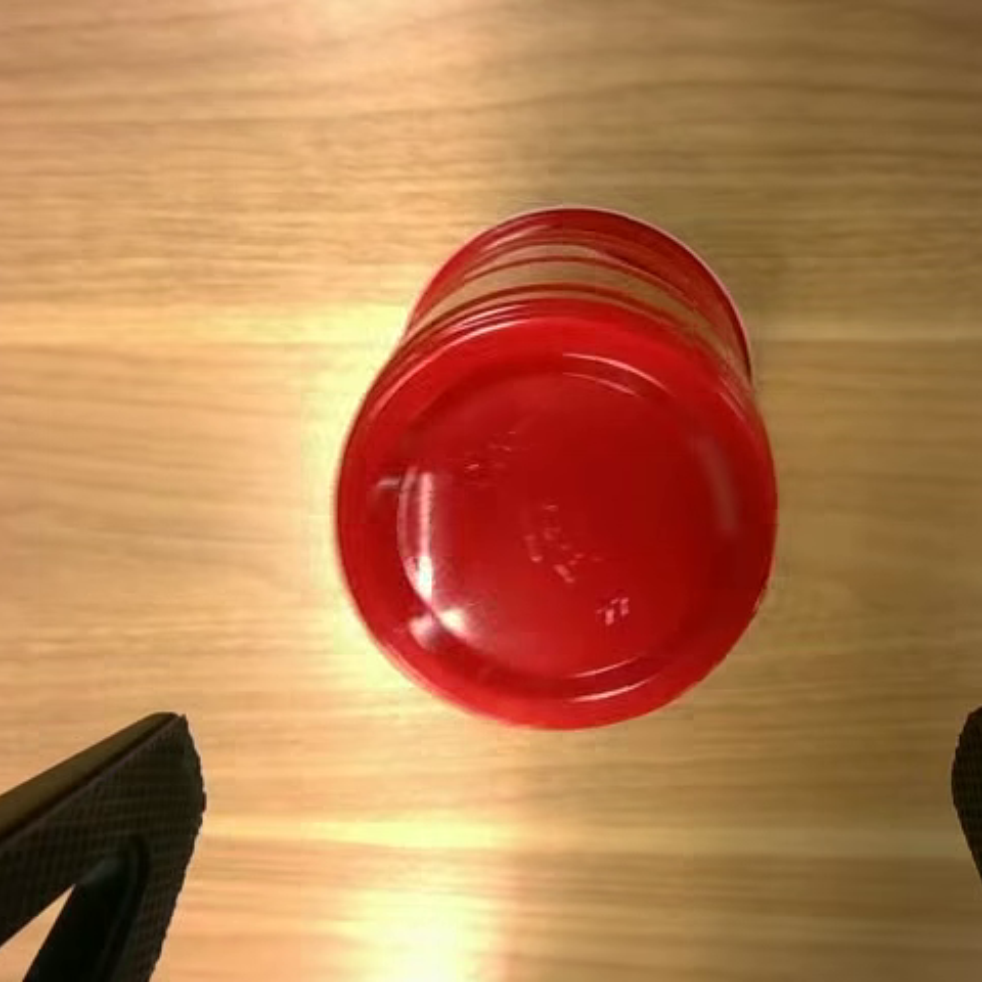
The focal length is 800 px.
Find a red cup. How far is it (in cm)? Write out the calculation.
Position in the image: (555, 496)
Endpoints: (342, 468), (772, 468)
Span in the image = 772 - 342 = 430 px
Real span ≈ 5.9 cm
Depth = focal length * real span / span in the image = 800 * 5.9 / 430 = 11.0 cm
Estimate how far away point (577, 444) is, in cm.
10.8
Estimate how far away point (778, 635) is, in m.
0.237
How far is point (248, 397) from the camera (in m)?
0.220
